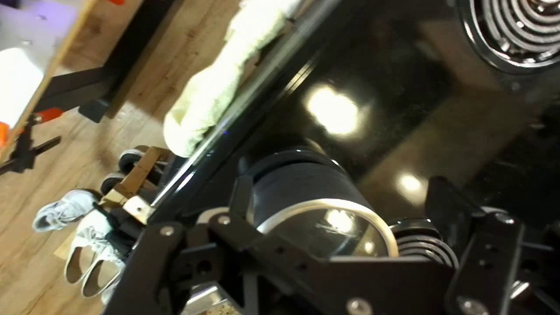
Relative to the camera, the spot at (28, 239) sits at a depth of 140.5 centimetres.
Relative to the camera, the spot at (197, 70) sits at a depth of 125.7 centimetres.
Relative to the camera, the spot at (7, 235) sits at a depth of 138.1 centimetres.
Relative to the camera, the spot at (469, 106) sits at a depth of 45.9 centimetres.
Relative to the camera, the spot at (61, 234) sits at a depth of 142.0 centimetres.
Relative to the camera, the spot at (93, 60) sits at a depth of 118.1 centimetres.
